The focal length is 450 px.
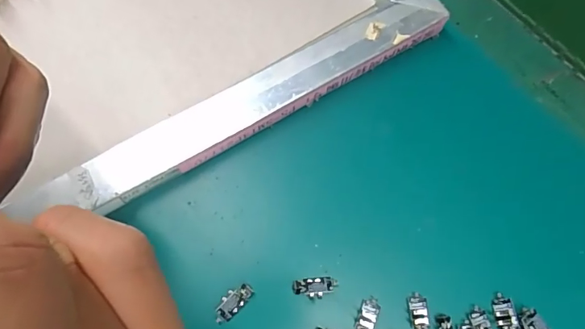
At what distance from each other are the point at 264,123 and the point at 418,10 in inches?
5.36

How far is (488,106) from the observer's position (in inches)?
12.89

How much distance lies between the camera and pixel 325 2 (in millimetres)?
330

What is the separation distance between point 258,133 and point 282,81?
39 mm

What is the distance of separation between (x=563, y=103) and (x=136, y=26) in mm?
315

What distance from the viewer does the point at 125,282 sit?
0.324ft

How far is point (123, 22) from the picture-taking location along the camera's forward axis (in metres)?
0.335

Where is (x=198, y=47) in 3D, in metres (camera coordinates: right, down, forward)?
(-0.067, -0.083, 0.321)

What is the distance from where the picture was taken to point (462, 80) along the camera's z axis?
0.331 meters

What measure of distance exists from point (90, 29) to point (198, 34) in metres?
0.082

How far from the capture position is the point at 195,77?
31.4 cm

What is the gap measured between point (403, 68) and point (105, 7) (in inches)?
8.92

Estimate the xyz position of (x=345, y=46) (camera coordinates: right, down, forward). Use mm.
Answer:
(36, -80, 305)

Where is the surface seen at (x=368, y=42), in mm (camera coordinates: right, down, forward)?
(52, -83, 306)

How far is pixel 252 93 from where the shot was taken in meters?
0.291

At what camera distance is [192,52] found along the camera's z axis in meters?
0.320

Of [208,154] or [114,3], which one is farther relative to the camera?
[114,3]

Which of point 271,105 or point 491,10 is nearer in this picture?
point 271,105

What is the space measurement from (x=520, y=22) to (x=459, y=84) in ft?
0.230

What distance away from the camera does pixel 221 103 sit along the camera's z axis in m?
0.288

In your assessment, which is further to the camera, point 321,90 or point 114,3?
point 114,3
